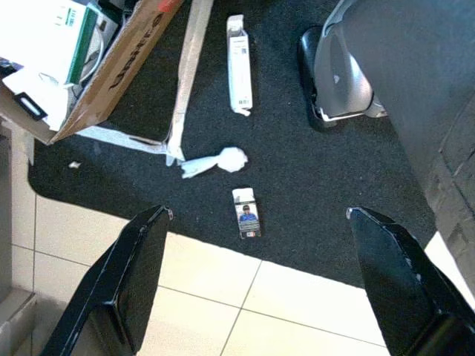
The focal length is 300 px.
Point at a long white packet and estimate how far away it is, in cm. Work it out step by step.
Location: (237, 62)
Opposite edges: (235, 15), (241, 114)
Size in the image = √((241 - 235)² + (114 - 15)²) = 99 px
Actual size ≈ 17.5 cm
Depth = focal length · actual size / size in the image = 300 · 17.5 / 99 = 53.0 cm
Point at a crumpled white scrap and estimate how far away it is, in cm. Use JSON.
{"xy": [216, 160], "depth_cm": 62.1}
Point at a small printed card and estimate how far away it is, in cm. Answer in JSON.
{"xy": [246, 212], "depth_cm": 67.0}
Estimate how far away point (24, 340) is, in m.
0.877
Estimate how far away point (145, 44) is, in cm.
49.1
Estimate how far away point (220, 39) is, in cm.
54.6
